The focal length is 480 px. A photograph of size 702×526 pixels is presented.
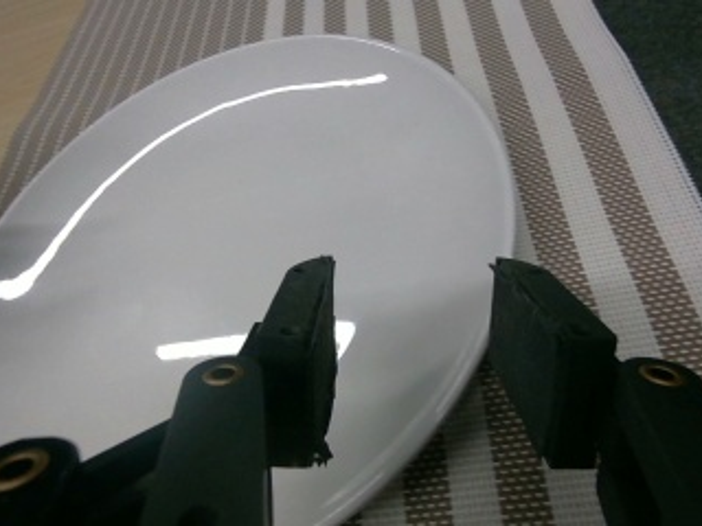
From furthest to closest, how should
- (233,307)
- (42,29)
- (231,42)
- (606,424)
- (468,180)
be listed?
(42,29) > (231,42) > (233,307) > (468,180) > (606,424)

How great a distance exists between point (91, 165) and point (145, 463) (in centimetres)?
18.5

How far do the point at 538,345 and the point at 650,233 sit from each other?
0.08m

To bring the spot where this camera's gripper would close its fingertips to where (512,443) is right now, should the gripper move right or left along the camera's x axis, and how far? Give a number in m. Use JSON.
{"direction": "right", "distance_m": 0.025}

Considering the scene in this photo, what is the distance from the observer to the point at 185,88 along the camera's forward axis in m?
0.22

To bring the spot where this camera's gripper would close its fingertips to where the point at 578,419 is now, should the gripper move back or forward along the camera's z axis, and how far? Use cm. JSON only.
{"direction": "back", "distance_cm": 4.3}

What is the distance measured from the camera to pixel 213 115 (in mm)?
216

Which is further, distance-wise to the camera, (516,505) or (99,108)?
(99,108)

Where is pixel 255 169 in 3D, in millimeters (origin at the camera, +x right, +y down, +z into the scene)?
(-38, -37, 192)

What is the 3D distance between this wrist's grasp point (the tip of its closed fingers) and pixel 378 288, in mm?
26

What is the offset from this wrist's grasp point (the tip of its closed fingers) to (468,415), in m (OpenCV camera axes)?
(0.016, 0.032, 0.006)

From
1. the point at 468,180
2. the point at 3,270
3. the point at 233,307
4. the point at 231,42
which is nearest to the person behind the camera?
the point at 468,180

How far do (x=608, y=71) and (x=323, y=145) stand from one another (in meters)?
0.11

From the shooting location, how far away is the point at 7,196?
0.25 metres

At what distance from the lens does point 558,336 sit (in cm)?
6.7

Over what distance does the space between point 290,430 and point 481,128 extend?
10.5 cm

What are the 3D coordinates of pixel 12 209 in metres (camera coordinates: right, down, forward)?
(-0.140, -0.022, 0.202)

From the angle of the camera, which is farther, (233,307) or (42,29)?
(42,29)

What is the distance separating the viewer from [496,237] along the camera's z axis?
0.378ft

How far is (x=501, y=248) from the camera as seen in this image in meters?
0.11

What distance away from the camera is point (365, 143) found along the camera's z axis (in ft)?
0.58

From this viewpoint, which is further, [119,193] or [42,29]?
[42,29]

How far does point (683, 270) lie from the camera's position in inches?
4.84

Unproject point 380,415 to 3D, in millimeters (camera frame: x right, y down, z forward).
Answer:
(6, 32, 100)

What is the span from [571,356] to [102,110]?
0.893 feet

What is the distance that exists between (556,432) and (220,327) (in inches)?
4.45

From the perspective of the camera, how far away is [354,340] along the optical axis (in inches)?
4.94
